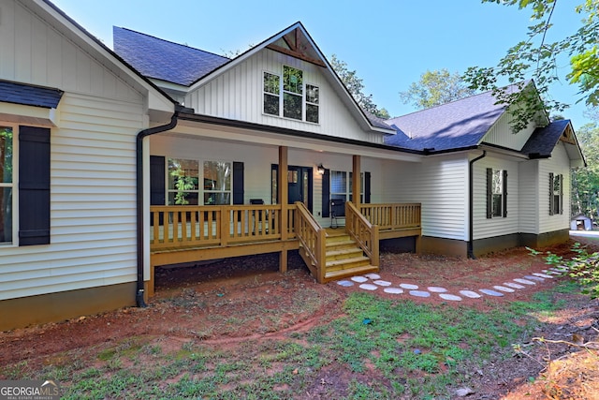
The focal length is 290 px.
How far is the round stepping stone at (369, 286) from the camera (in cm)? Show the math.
Endpoints: (359, 286), (377, 287)
Actual size ≈ 39.7 cm
Apparent size = √((377 - 359)² + (287 - 286)²) = 18 px
Depth = focal length × actual size / apparent size = 290 × 39.7 / 18 = 639.6 cm
